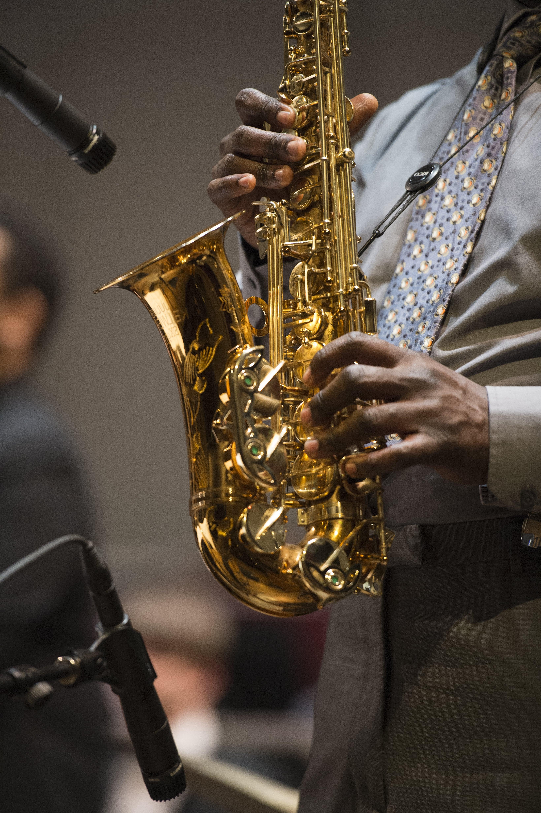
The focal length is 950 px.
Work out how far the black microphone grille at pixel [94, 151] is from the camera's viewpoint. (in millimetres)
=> 669 mm
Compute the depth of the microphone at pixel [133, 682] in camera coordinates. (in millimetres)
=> 604 mm
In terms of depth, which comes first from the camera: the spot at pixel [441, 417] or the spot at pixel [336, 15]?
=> The spot at pixel [441, 417]
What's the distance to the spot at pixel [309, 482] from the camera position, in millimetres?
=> 680 mm
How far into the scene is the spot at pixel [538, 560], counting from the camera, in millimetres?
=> 659 mm
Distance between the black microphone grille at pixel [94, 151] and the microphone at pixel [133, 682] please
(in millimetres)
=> 363 mm
